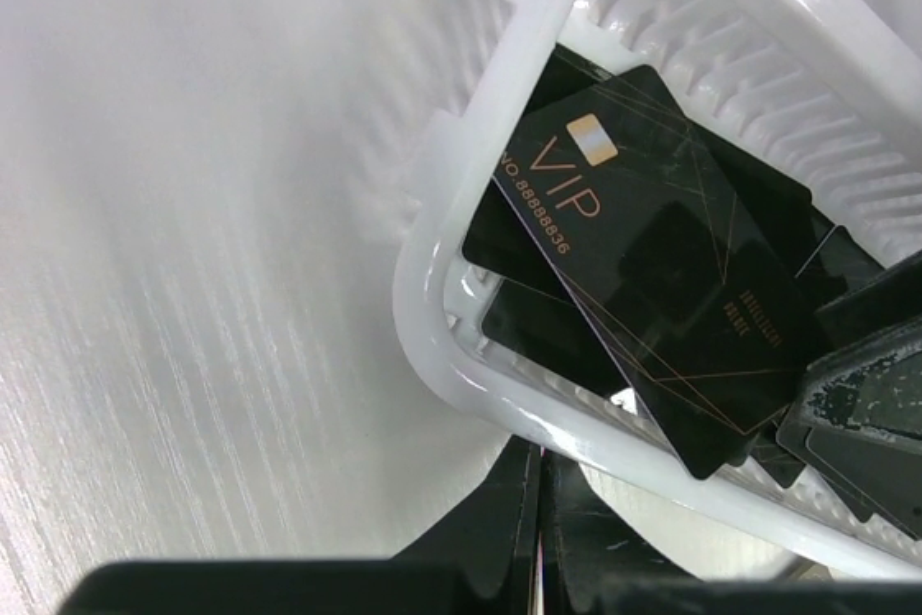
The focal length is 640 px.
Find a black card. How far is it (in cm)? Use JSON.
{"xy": [608, 175], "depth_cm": 14.1}
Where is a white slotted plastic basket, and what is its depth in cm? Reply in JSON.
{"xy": [779, 63], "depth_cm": 15.3}
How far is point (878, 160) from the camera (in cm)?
16.9
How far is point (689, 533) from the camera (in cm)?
19.0
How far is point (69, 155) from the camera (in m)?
0.115
